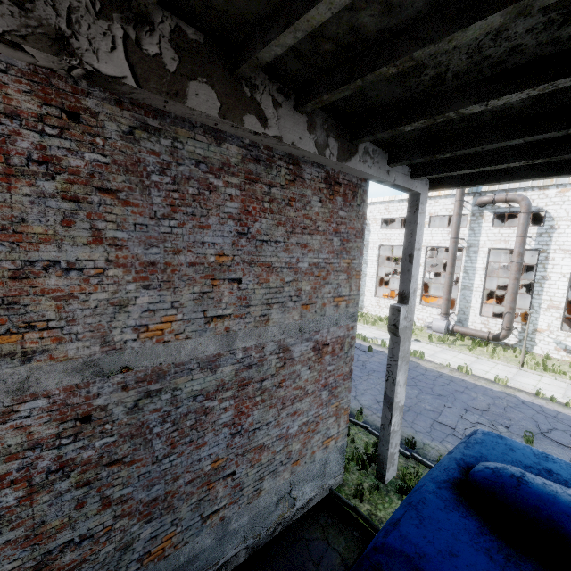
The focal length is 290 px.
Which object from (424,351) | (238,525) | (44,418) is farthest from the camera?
(424,351)

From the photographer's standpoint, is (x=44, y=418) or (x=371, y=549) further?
(x=44, y=418)

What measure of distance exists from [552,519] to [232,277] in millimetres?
4352

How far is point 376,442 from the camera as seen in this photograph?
29.7 ft

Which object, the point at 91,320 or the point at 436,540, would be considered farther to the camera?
the point at 91,320

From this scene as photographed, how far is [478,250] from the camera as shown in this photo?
70.5ft

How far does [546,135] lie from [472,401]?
38.4ft

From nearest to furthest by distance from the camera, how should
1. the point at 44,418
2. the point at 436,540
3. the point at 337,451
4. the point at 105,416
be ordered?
the point at 436,540, the point at 44,418, the point at 105,416, the point at 337,451

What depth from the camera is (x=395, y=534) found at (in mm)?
2514

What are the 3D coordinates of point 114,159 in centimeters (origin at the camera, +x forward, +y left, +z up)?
(336, 201, 149)

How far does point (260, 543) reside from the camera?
232 inches

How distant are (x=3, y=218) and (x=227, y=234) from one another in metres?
2.49

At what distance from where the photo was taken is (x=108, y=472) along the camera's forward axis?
12.4 ft

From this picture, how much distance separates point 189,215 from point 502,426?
13.0 meters

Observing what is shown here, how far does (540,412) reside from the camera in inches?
461

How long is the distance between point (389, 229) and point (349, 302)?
73.6ft

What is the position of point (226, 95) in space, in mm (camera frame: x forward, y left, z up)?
(3359, 698, 2241)

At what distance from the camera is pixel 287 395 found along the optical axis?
5.82 m

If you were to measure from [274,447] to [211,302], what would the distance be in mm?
3429

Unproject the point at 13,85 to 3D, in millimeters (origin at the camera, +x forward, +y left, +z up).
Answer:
(2754, 2621, 1932)

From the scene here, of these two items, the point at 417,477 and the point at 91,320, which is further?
the point at 417,477

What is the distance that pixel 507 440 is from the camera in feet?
12.6

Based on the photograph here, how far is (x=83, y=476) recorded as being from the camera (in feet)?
11.8
